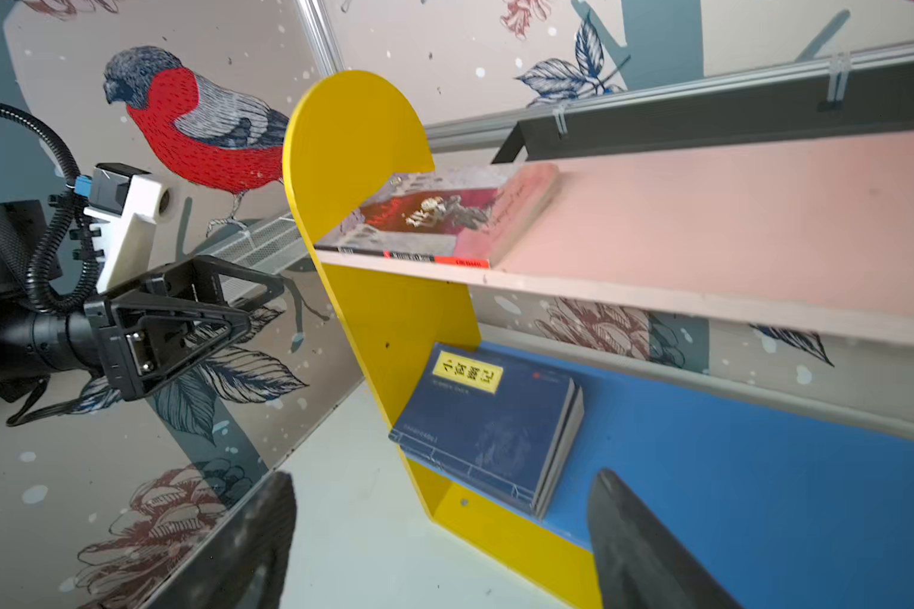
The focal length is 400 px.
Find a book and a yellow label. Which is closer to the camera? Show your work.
Book: pixel (489, 420), depth ≈ 43.8 cm
Yellow label: pixel (458, 368), depth ≈ 50.1 cm
Compare the depths: 43.8 < 50.1
Answer: book
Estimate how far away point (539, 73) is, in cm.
60.3
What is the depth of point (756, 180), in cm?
26.7
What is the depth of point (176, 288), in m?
0.332
